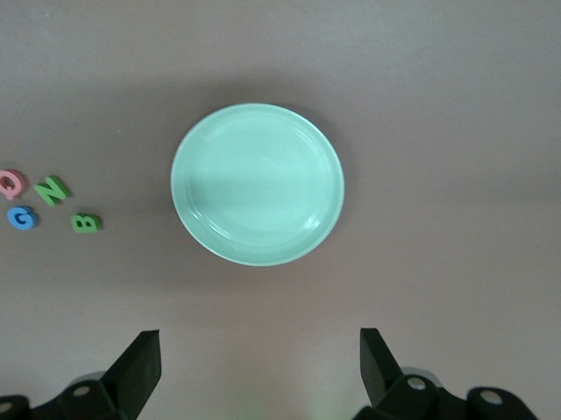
Q1. To protect a centred gripper from the pink Q-shaped letter, on which side should a bumper pad go, left or right?
(1) left (2) right
A1. 1

Q2. To keep a napkin apart from the pink Q-shaped letter, which side of the photo, right or left, should it be placed on?
(1) right (2) left
A2. 1

